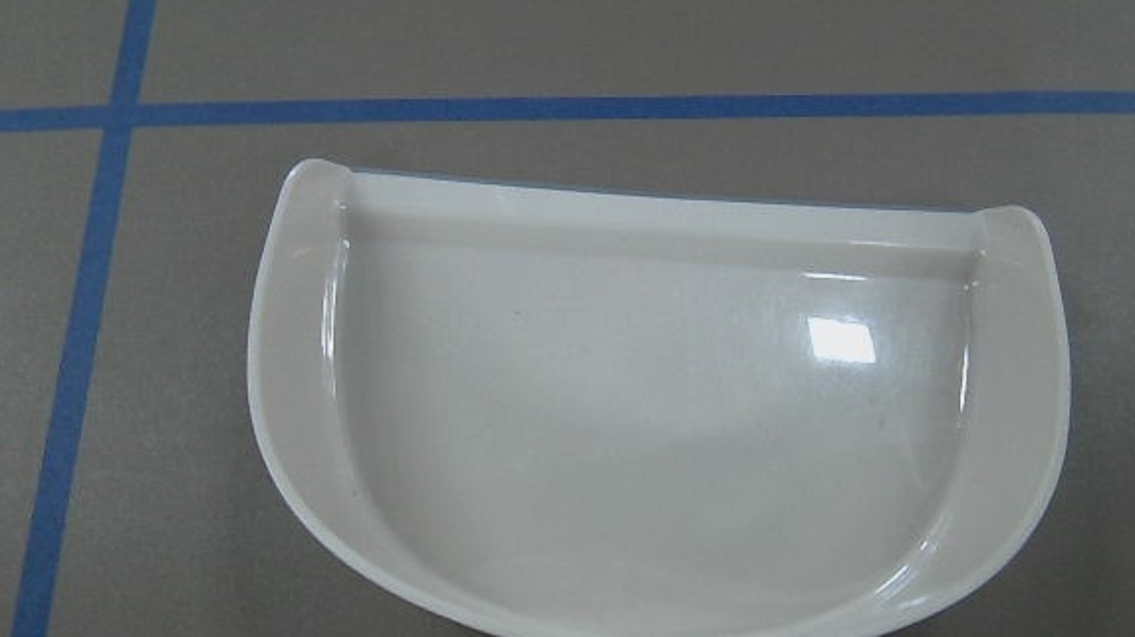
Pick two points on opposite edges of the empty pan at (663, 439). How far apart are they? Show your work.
Physical size ≈ 17.5 cm
Edges: (307, 528), (994, 574)
Size in pixels = sqrt((994 - 307)^2 + (574 - 528)^2) = 689 px
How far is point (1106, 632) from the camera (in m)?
0.266
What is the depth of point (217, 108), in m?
0.324
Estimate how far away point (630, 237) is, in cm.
28.8
